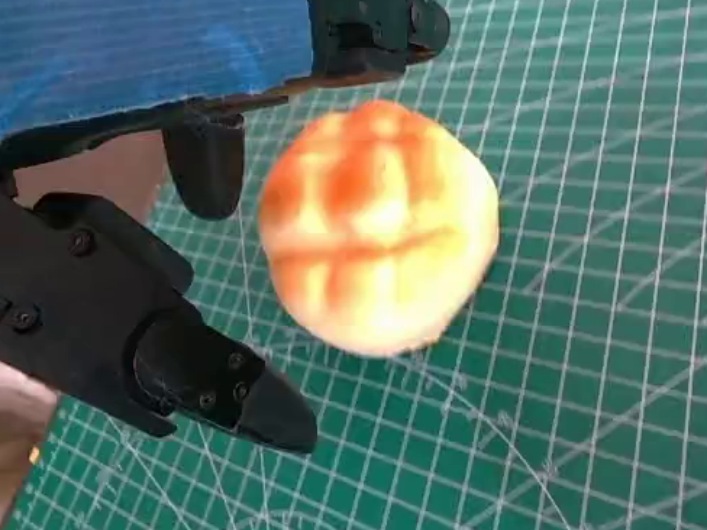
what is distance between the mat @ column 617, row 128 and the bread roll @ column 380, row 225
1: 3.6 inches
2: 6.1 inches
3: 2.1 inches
1
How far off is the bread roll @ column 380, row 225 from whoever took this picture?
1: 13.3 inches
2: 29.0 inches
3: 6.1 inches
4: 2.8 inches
3
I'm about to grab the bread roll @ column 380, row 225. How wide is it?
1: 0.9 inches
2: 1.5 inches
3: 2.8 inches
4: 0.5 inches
3
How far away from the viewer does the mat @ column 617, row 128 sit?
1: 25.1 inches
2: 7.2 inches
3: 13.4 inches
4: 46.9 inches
2
